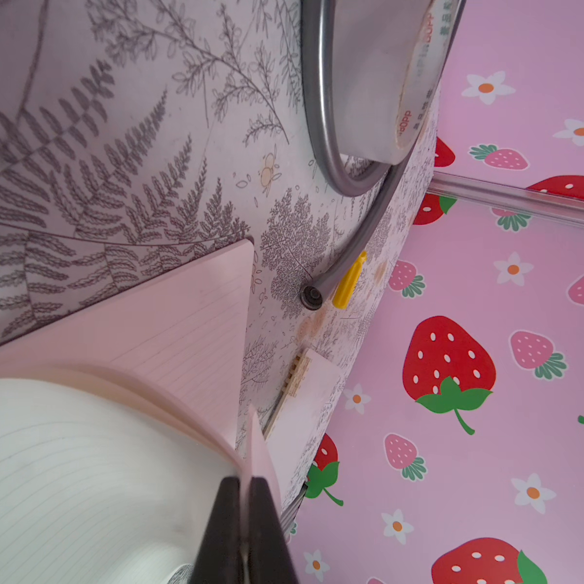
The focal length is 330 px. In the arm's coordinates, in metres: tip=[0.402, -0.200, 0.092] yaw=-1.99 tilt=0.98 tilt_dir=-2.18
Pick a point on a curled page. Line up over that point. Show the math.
Curled page: pixel (26, 455)
Spot straight below the gripper: (99, 375)
Error right in the picture ≈ -0.031 m
Error up in the picture ≈ -0.008 m
Picture right, in the arm's axes = (cos(yaw), sin(yaw)) = (cos(-1.99), sin(-1.99)) = (-0.407, -0.913)
Picture up, in the arm's axes = (-sin(yaw), cos(yaw)) = (0.913, -0.407)
Move = error right × picture right + error up × picture up = -0.031 × (-0.407, -0.913) + (-0.008) × (0.913, -0.407) = (0.005, 0.032) m
Goal = tip + move = (0.402, -0.200) + (0.005, 0.032) = (0.407, -0.168) m
Distance to move = √(0.005² + 0.032²) = 0.032 m
Lined up before moving (within 0.02 m)? 0.032 ≥ 0.02, so no
